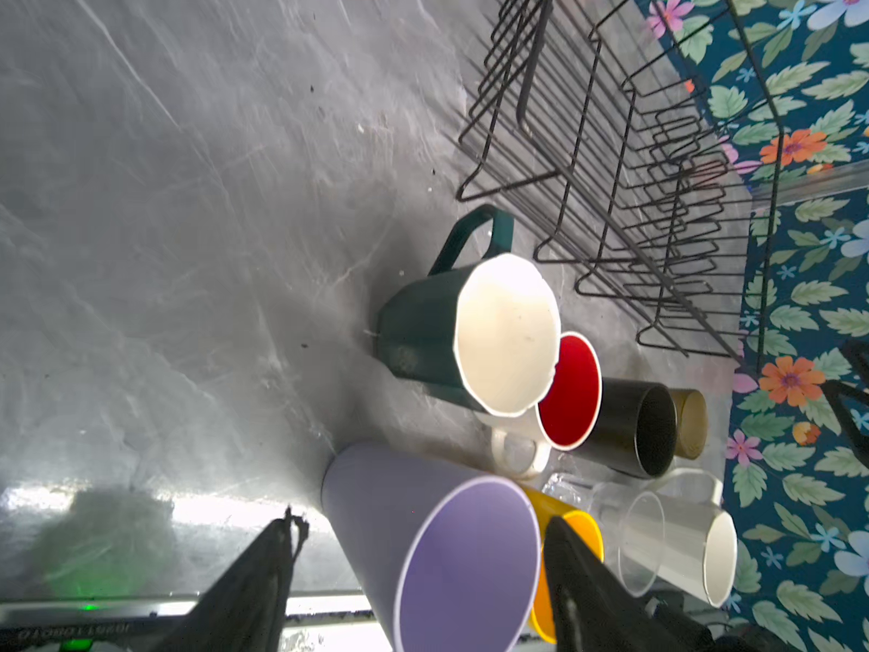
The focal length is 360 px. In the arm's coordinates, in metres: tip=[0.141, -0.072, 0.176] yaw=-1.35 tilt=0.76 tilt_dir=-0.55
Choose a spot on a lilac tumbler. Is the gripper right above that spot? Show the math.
Lilac tumbler: pixel (404, 536)
Where the gripper would land: (270, 427)
Gap right in the image ~ 0.031 m
Gap up in the image ~ -0.028 m
Image right, in the arm's axes = (cos(yaw), sin(yaw)) = (cos(-1.35), sin(-1.35)) = (0.219, -0.976)
Image up, in the arm's axes = (-sin(yaw), cos(yaw)) = (0.976, 0.219)
Move = gap right * image right + gap up * image up = 0.031 * (0.219, -0.976) + (-0.028) * (0.976, 0.219) = (-0.021, -0.036) m
Goal = tip + move = (0.141, -0.072) + (-0.021, -0.036) = (0.120, -0.108) m
Distance to move = sqrt((-0.021)**2 + (-0.036)**2) = 0.042 m
Lined up (within 0.02 m)? 0.042 >= 0.02, so no
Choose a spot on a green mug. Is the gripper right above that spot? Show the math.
Green mug: pixel (487, 355)
Where the gripper would land: (270, 427)
Gap right in the image ~ 0.131 m
Gap up in the image ~ 0.043 m
Image right, in the arm's axes = (cos(yaw), sin(yaw)) = (cos(-1.35), sin(-1.35)) = (0.219, -0.976)
Image up, in the arm's axes = (-sin(yaw), cos(yaw)) = (0.976, 0.219)
Move = gap right * image right + gap up * image up = 0.131 * (0.219, -0.976) + 0.043 * (0.976, 0.219) = (0.071, -0.118) m
Goal = tip + move = (0.141, -0.072) + (0.071, -0.118) = (0.212, -0.190) m
Distance to move = sqrt(0.071**2 + (-0.118)**2) = 0.138 m
Lined up (within 0.02 m)? 0.138 >= 0.02, so no
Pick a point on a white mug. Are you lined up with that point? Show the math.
White mug: pixel (701, 554)
Where the gripper would land: (270, 427)
Gap right in the image ~ 0.366 m
Gap up in the image ~ -0.135 m
Image right, in the arm's axes = (cos(yaw), sin(yaw)) = (cos(-1.35), sin(-1.35)) = (0.219, -0.976)
Image up, in the arm's axes = (-sin(yaw), cos(yaw)) = (0.976, 0.219)
Move = gap right * image right + gap up * image up = 0.366 * (0.219, -0.976) + (-0.135) * (0.976, 0.219) = (-0.052, -0.387) m
Goal = tip + move = (0.141, -0.072) + (-0.052, -0.387) = (0.089, -0.459) m
Distance to move = sqrt((-0.052)**2 + (-0.387)**2) = 0.390 m
Lined up (within 0.02 m)? 0.390 >= 0.02, so no
